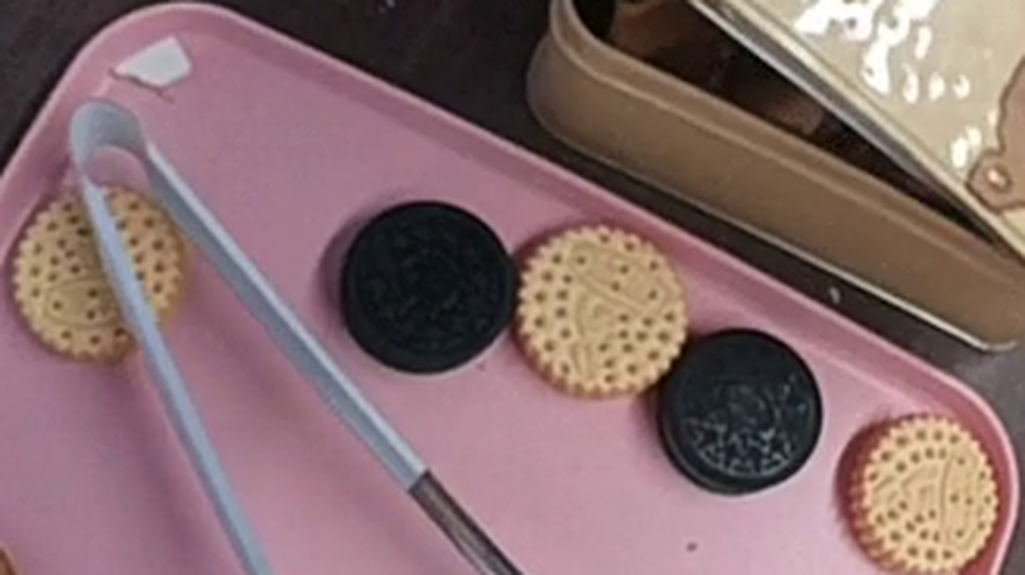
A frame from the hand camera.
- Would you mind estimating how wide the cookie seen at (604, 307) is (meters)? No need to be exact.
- Something like 0.05 m.
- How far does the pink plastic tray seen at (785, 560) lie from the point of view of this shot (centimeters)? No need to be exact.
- It's about 29 cm away.
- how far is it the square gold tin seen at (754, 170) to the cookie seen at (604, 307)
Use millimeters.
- Looks like 55 mm.
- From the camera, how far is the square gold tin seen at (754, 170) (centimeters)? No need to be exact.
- Estimated at 27 cm.
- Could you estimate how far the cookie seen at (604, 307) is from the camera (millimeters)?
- I'd estimate 284 mm.
